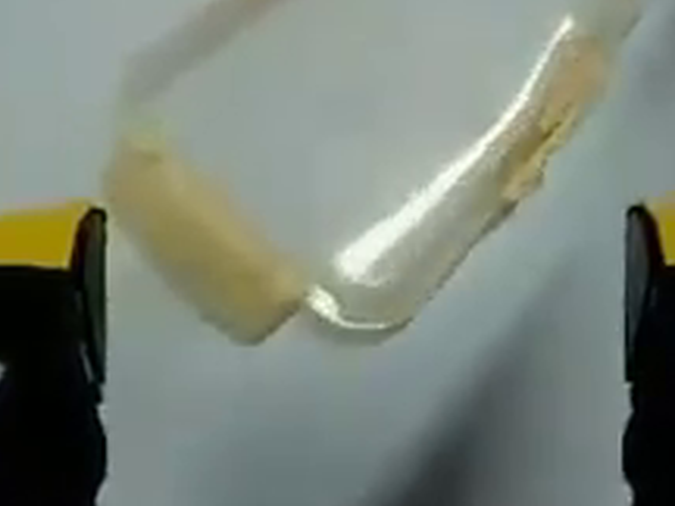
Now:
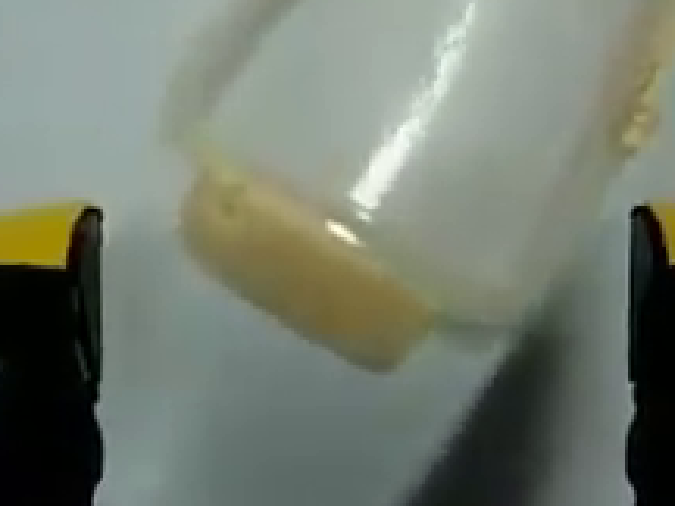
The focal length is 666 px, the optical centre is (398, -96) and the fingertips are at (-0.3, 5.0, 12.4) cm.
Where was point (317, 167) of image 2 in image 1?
[237, 165]
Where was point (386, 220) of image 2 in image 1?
[286, 221]
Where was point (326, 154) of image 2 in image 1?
[247, 156]
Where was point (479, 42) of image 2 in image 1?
[401, 88]
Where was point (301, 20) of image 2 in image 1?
[243, 45]
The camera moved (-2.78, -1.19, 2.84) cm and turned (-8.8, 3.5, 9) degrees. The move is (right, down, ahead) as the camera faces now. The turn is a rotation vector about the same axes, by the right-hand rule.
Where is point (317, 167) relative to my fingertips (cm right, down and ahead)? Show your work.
In image 1: (237, 165)
Lens distortion: too large to triangulate
Depth by eye ≈ 15.4 cm
Right of the camera ≈ -2.0 cm
Down from the camera ≈ 6.5 cm
Offset = (right, down, depth) - fingertips = (-2.0, 6.5, 15.4) - (-0.3, 5.0, 12.4) = (-1.7, 1.5, 3.0) cm
Between the fingers? no
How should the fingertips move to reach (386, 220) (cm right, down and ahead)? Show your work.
In image 1: (286, 221)
Lens distortion: noticeable, but triangulation still works here
Corrected for the turn = (286, 221) rotated by (8.8, -3.5, -9) degrees = (293, 122)
Shift in y = 122 - 220 = -98 px
Pixels from centre = 122 - (-96) = 218 px
Depth = (focal length × move down - pixels from centre × move ahead) / shift = (666 × (-1.19) - 218 × 2.84) / (-98) = (-792.54 - 619.12) / (-98) = -1411.66 / (-98) = 14.4 cm
Right of the camera ≈ -0.3 cm
Down from the camera ≈ 7.5 cm
Offset = (right, down, depth) - fingertips = (-0.3, 7.5, 14.4) - (-0.3, 5.0, 12.4) = (0.0, 2.5, 2.0) cm
Between the fingers? no
